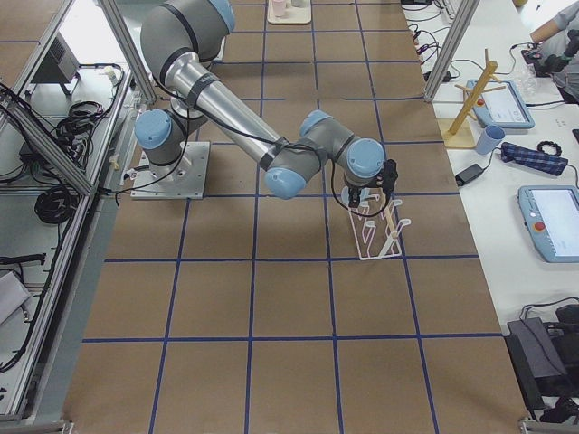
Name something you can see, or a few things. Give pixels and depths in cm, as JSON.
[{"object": "aluminium frame post", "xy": [453, 43], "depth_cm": 118.2}, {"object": "black bead bracelet", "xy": [541, 144], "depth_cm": 138.1}, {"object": "cream serving tray", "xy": [290, 16], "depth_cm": 170.8}, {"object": "black power adapter", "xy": [473, 171], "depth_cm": 129.5}, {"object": "blue plaid cloth case", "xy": [536, 160], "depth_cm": 130.3}, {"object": "wooden mug tree stand", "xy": [460, 130], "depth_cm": 139.6}]
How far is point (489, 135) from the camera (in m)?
1.292
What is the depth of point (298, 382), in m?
0.891
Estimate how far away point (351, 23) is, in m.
1.691
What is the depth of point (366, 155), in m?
0.684
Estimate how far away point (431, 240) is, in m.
1.087
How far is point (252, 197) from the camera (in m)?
1.179
